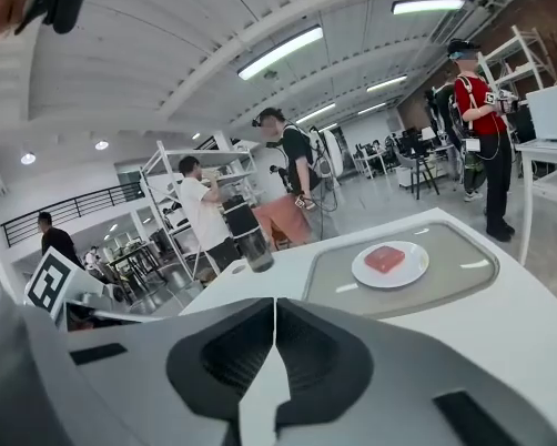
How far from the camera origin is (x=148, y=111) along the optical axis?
1.915 m

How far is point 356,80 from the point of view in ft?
11.199

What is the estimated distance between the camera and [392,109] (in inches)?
160.97

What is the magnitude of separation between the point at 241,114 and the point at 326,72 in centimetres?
218.7

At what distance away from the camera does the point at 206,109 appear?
2.773m

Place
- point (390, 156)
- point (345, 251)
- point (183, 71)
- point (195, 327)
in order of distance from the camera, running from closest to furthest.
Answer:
point (195, 327), point (345, 251), point (183, 71), point (390, 156)

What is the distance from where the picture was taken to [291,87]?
3.018 meters

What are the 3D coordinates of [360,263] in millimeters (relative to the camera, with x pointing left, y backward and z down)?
(-181, -347, 91)

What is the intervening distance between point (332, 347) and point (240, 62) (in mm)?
3145

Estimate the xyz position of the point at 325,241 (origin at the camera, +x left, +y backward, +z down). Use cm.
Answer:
(-16.0, -55.8, 6.3)

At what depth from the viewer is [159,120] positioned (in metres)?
2.079

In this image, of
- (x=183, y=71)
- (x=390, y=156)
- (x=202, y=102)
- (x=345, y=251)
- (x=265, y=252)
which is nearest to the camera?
(x=345, y=251)

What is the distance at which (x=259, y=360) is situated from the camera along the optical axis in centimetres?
8.7

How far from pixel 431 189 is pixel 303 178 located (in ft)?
8.404

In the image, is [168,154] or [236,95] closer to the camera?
[168,154]

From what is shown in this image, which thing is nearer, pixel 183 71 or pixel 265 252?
pixel 265 252

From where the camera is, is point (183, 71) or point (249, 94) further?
point (249, 94)

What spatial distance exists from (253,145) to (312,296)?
545.8cm

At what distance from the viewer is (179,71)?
1557 millimetres

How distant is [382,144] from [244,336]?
629.0cm

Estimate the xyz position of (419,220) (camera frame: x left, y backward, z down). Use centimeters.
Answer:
(-40.6, -39.8, -0.4)

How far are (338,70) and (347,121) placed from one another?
236.9 cm

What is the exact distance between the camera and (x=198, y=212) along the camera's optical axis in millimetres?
1578
